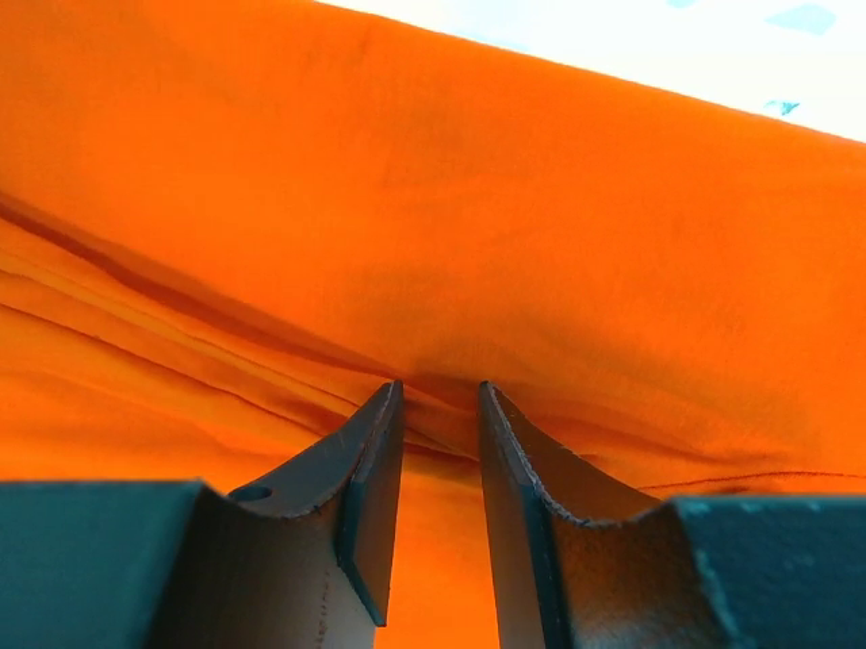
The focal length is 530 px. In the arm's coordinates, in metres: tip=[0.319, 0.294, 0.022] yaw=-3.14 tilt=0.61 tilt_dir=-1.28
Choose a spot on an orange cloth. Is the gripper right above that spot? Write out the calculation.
Orange cloth: pixel (278, 208)
Spot straight below the gripper: (441, 391)
Gap right in the image ≈ -0.045 m
Gap up in the image ≈ 0.051 m
Image right, in the arm's axes = (cos(yaw), sin(yaw)) = (cos(-3.14), sin(-3.14)) = (-1.000, -0.002)
Image up, in the arm's axes = (-sin(yaw), cos(yaw)) = (0.002, -1.000)
Move = gap right · image right + gap up · image up = -0.045 · (-1.000, -0.002) + 0.051 · (0.002, -1.000) = (0.045, -0.051) m
New position = tip + move = (0.319, 0.294) + (0.045, -0.051) = (0.364, 0.243) m
Distance to move = √(0.045² + (-0.051)²) = 0.068 m
Lined up (within 0.02 m)? 0.068 ≥ 0.02, so no
